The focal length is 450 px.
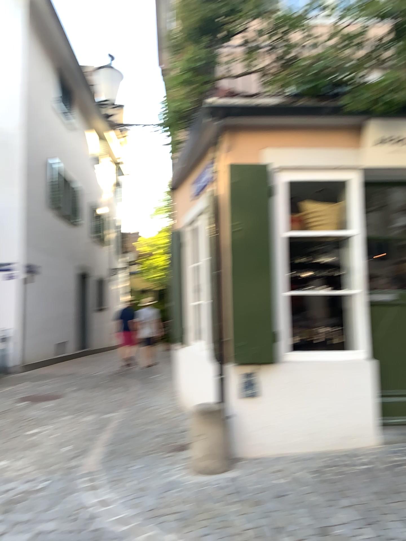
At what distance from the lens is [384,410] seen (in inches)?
165

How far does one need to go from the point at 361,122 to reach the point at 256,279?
165cm

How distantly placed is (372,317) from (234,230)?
1.57 metres

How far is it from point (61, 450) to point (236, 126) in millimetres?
3357

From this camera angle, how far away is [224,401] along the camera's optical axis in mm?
3777

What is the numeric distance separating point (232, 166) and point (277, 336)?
4.86 ft

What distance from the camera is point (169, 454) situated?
381 cm

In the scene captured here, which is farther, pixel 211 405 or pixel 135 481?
pixel 211 405

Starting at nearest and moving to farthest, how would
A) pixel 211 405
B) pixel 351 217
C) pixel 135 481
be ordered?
pixel 135 481
pixel 211 405
pixel 351 217

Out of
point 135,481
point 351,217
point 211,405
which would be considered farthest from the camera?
point 351,217

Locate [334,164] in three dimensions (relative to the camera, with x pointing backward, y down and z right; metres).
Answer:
(-3.97, -0.88, 1.16)

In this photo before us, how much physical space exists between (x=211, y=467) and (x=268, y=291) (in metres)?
1.41

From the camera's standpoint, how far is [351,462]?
3.39m

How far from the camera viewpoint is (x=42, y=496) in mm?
3146

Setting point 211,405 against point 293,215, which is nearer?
point 211,405

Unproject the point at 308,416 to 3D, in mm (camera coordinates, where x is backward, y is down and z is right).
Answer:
(-3727, 1257, 883)

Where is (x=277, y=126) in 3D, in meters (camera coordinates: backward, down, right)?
(-3.93, -1.20, 0.65)

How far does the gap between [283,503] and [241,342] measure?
4.11 feet

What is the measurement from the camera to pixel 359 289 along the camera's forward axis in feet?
12.6

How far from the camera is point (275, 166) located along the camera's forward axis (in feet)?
12.8

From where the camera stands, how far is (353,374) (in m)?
3.77

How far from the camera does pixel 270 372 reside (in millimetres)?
3752
